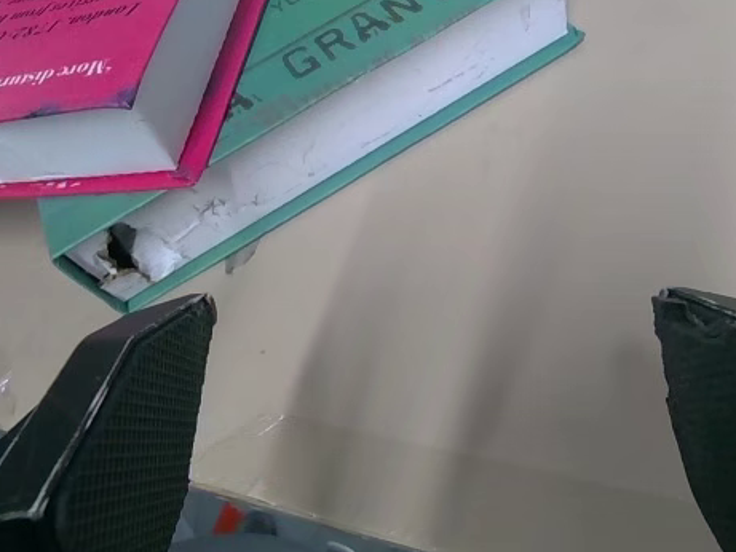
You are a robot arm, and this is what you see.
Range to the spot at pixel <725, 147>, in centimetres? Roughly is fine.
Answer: roughly 15cm
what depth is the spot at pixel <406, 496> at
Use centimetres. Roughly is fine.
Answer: roughly 13cm
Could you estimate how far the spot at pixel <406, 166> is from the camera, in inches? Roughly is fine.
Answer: roughly 7in
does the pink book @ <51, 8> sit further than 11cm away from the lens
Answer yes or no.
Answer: yes
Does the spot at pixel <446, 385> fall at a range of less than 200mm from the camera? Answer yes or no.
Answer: yes
